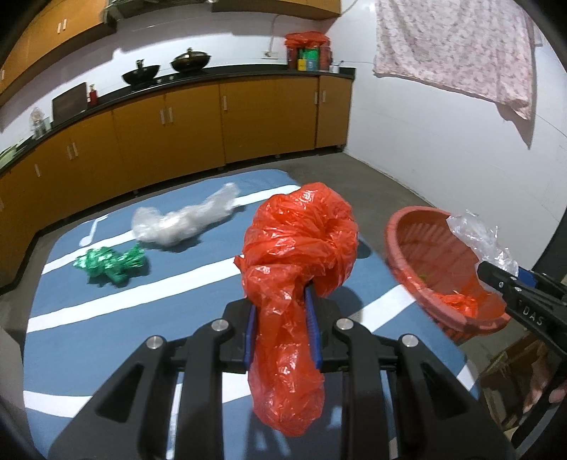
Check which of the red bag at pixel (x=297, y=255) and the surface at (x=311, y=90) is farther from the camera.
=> The surface at (x=311, y=90)
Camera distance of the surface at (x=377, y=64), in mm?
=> About 1214 mm
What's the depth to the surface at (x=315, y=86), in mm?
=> About 1462 mm
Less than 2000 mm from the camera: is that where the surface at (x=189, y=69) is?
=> Yes
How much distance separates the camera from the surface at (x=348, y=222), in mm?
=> About 132 mm
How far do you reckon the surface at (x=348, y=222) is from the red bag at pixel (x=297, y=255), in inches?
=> About 1.9 in
